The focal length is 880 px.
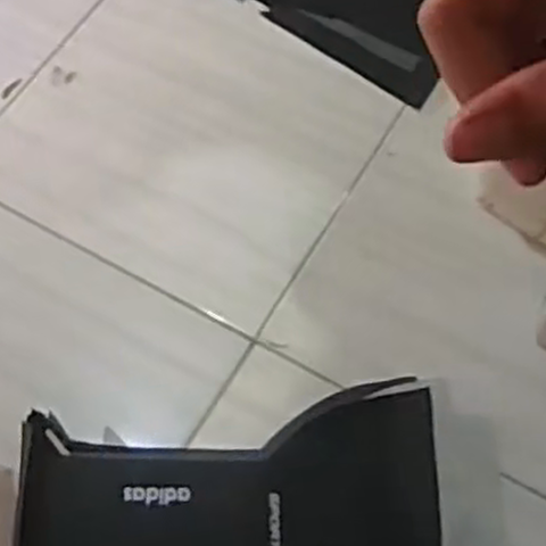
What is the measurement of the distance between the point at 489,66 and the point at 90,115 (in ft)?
2.71

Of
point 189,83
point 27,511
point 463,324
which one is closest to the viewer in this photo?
point 27,511

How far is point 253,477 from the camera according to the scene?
77.6 cm

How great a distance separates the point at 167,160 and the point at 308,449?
14.58 inches

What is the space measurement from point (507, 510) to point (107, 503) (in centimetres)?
35.4

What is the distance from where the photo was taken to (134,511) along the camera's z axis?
0.76 m

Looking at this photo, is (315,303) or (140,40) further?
(140,40)

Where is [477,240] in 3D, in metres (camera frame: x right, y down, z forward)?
(0.205, -0.032, 0.903)

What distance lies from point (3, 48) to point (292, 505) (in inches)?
25.12

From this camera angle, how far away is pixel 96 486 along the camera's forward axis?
2.500 ft

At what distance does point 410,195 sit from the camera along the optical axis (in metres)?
0.93

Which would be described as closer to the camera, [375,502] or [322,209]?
[375,502]

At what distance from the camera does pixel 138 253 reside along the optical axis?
0.92m

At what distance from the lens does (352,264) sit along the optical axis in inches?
35.54

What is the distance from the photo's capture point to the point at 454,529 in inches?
30.02

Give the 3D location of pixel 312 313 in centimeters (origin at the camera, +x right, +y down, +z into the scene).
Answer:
(3.9, 4.1, 88.1)

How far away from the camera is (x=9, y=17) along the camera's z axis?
3.474ft

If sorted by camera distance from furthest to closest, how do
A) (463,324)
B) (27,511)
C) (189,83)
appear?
(189,83) → (463,324) → (27,511)

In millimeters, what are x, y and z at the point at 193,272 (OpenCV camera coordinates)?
(-82, 0, 904)

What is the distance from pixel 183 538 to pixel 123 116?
486 mm

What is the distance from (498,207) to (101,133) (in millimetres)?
439

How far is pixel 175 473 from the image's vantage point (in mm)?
776

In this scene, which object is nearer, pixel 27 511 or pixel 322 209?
pixel 27 511
